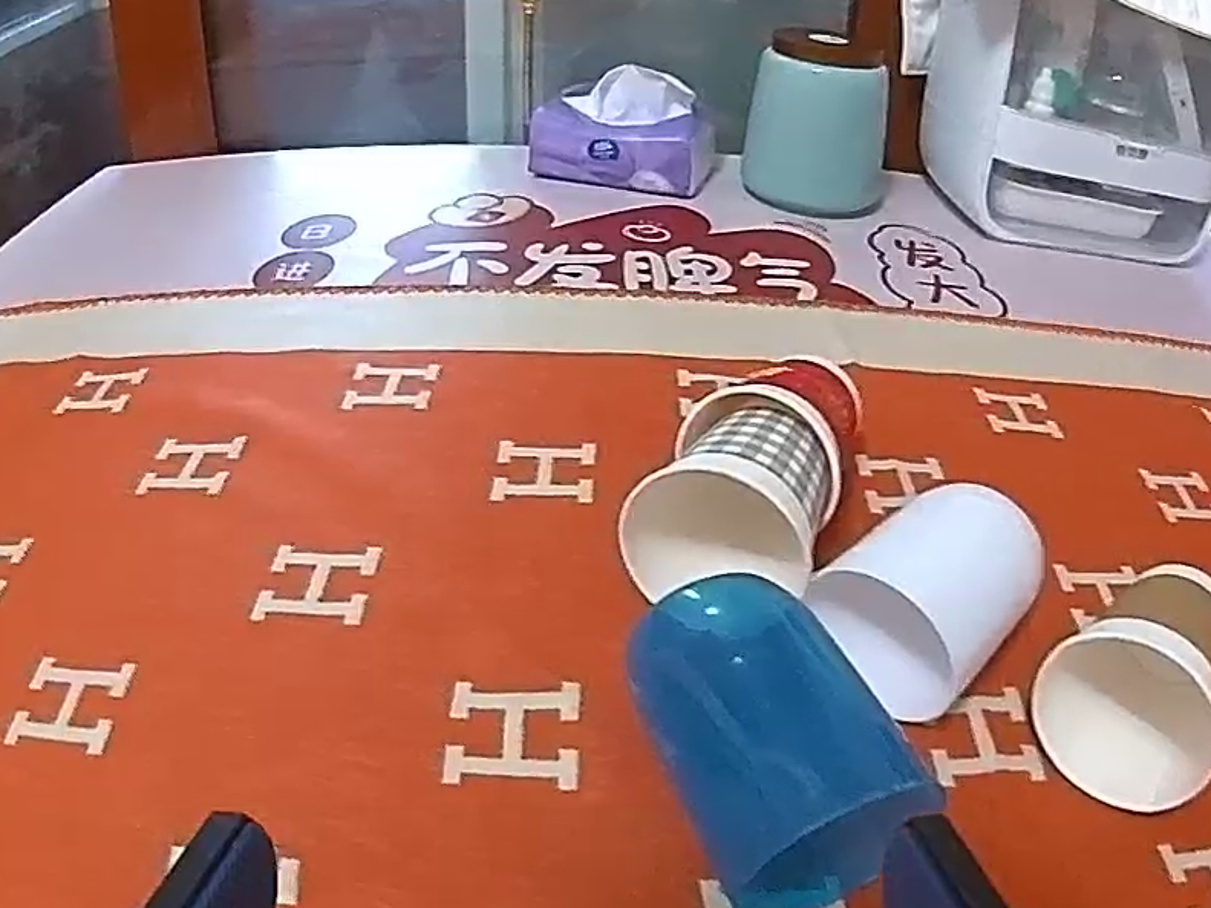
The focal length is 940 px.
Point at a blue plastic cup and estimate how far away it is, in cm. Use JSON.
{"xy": [772, 763], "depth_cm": 24.8}
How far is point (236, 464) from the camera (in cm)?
42.7
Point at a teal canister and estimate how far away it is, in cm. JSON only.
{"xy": [815, 118], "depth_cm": 62.7}
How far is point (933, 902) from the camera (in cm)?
9.7
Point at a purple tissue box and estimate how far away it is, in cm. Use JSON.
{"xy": [625, 135], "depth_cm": 67.1}
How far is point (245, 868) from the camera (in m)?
0.105
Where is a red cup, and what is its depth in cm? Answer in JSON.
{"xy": [825, 388], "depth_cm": 38.8}
